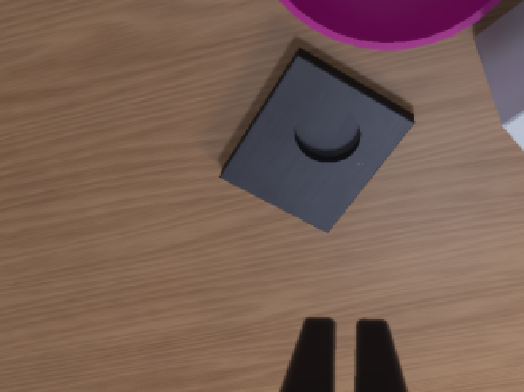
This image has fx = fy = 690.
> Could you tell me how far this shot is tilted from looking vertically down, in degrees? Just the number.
36
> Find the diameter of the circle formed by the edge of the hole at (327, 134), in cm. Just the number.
3.1
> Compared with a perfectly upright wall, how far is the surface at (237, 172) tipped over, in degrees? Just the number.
89
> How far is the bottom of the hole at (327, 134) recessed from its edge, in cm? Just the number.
0.6
